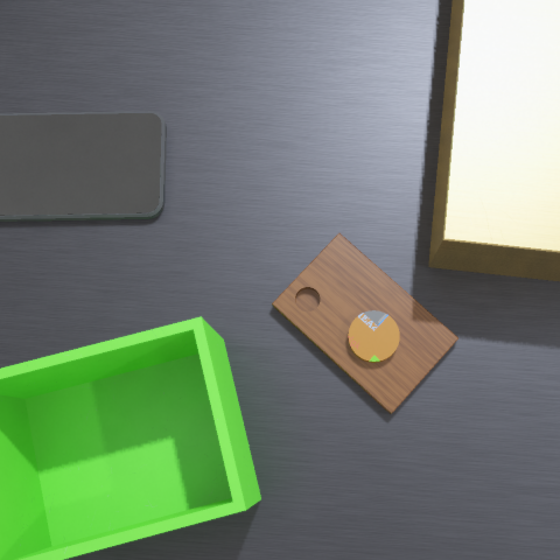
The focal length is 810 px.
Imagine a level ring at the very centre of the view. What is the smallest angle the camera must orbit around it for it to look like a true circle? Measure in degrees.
around 12 degrees

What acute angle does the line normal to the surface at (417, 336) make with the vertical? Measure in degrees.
around 0 degrees

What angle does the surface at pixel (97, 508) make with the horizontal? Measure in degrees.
around 0 degrees

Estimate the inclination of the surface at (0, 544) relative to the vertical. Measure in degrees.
around 0 degrees

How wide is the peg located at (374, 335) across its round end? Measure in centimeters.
around 3 centimeters

